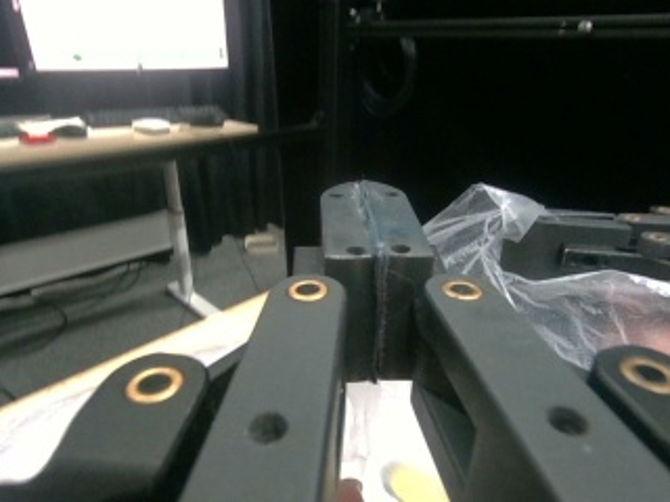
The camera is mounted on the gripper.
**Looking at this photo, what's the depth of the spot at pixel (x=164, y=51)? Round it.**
approx. 1.5 meters

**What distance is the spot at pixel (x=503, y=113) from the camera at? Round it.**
approx. 1.2 meters

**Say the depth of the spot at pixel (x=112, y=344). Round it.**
approx. 1.6 meters

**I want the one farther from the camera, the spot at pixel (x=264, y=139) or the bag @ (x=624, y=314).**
the spot at pixel (x=264, y=139)

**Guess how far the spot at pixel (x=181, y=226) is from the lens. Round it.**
approx. 1.7 meters

